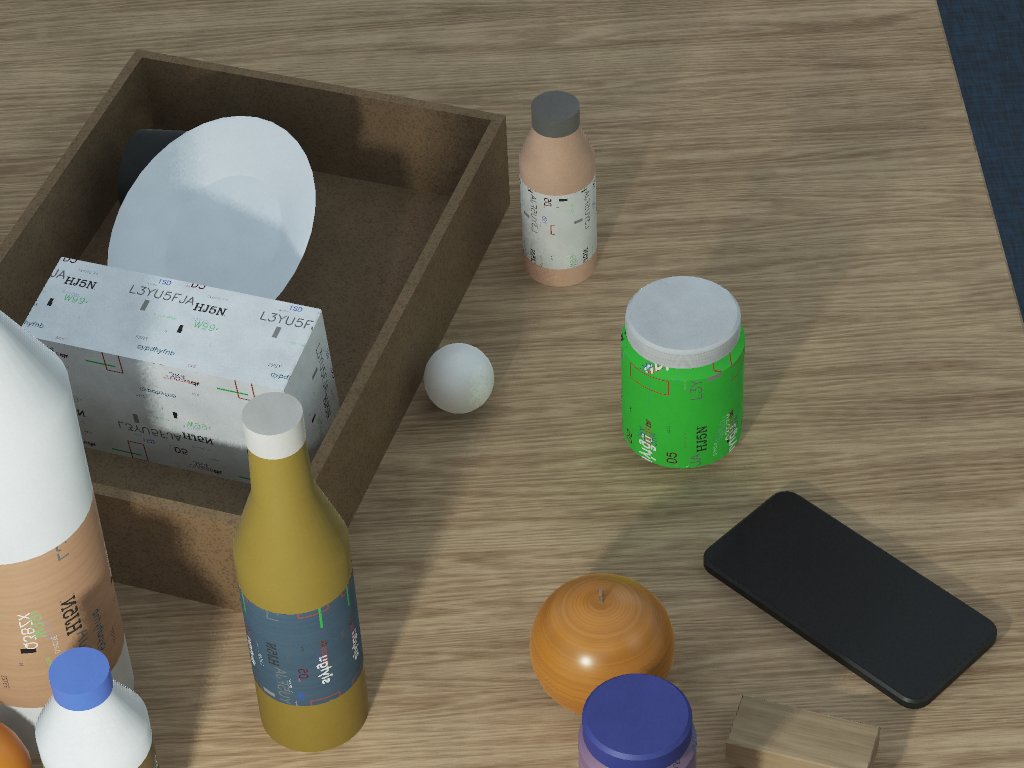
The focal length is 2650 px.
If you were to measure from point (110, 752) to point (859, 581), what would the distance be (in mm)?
443

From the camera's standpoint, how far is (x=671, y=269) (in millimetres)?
1704

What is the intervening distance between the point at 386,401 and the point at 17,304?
0.25m

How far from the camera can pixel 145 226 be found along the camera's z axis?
1673mm

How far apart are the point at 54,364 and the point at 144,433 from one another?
26.5 cm

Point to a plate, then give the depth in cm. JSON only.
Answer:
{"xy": [220, 209], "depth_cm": 165.7}

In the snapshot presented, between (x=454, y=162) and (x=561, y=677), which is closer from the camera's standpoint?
(x=561, y=677)

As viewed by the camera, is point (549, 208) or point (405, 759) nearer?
point (405, 759)

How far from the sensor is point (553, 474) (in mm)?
1578

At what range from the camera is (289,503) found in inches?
51.97

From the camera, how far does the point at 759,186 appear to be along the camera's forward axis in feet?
5.77

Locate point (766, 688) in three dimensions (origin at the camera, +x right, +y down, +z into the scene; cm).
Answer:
(14.0, 16.8, 145.7)

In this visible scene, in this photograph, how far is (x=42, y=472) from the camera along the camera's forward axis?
1.30 metres

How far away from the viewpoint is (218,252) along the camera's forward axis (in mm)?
1645

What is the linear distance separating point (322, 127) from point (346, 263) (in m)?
0.10

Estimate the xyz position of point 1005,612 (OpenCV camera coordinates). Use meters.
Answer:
(0.277, 0.128, 1.489)

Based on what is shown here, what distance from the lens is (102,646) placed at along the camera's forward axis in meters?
1.41

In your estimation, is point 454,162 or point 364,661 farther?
point 454,162

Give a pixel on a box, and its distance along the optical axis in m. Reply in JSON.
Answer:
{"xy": [179, 364], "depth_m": 1.511}
